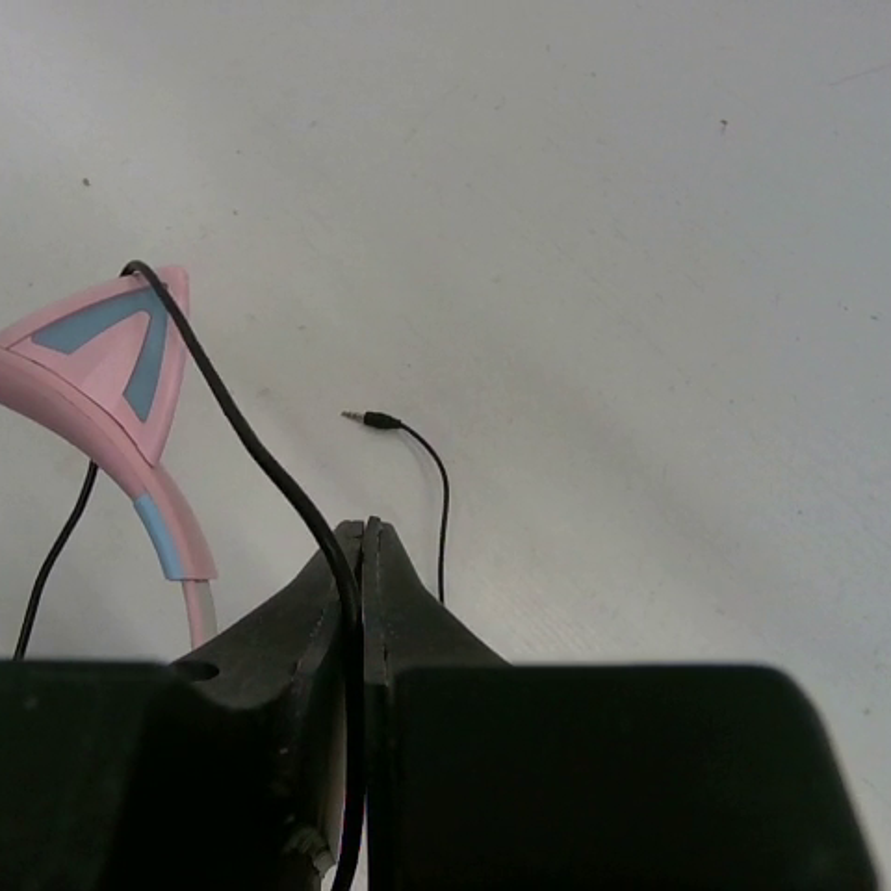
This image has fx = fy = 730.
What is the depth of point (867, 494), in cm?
37.0
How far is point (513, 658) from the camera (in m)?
0.36
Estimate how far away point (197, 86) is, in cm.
49.1
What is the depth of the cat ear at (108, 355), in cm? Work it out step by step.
Actual size ≈ 3.1 cm
Edge pixels: (82, 390), (155, 294)
Size in pixels = √((155 - 82)² + (390 - 294)²) = 121 px
Depth = focal length · actual size / size in pixels = 730 · 3.1 / 121 = 18.7 cm
